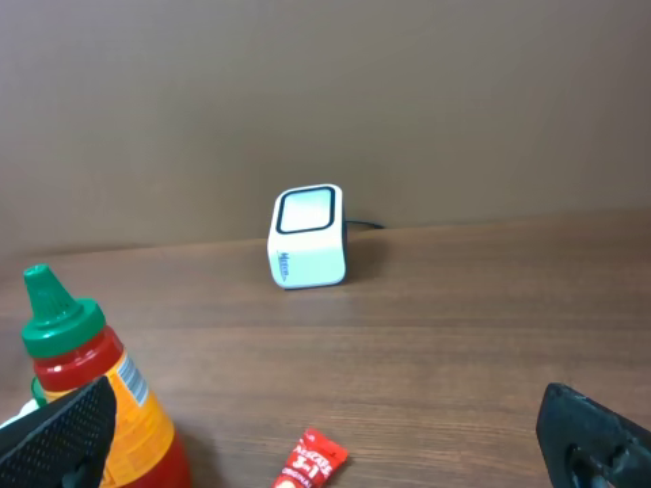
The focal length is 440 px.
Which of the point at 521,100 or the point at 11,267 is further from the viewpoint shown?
the point at 11,267

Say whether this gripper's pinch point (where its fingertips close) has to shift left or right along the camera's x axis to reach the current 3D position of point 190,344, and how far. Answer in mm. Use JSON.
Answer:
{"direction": "left", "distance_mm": 142}

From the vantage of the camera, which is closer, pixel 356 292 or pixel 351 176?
pixel 356 292

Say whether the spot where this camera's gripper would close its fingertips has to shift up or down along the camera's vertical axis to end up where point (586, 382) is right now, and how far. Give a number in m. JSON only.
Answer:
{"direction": "down", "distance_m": 0.068}

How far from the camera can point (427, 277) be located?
49.4 cm

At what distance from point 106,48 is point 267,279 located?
0.399 m

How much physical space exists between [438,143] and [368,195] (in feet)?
0.395

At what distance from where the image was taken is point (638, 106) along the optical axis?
1.629ft

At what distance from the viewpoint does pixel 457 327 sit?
405 mm

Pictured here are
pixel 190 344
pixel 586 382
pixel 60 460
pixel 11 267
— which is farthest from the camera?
pixel 11 267

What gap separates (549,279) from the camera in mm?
447

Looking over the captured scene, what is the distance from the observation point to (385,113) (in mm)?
566

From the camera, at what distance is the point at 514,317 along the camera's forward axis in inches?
15.84

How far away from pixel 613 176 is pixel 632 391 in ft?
1.078

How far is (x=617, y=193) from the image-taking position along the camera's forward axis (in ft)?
1.789

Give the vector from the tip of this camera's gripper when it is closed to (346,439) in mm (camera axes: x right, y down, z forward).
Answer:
(15, 107, 221)

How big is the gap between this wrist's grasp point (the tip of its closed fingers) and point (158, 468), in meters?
0.223

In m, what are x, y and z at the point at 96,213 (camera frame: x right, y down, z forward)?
(-0.391, -0.052, 0.751)

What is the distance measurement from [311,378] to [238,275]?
24.5cm

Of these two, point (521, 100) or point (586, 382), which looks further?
point (521, 100)

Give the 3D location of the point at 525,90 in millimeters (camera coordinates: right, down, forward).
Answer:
(237, -182, 516)

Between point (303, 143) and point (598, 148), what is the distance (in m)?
0.372

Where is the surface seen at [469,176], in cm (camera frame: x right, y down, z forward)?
(19.1, -8.9, 57.9)

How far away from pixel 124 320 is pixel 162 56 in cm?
35.8

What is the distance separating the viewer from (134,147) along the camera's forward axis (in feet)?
2.215

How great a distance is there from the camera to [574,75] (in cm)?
49.7

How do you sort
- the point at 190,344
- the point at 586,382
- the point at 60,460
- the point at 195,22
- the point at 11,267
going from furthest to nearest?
the point at 11,267 > the point at 195,22 > the point at 190,344 > the point at 586,382 > the point at 60,460
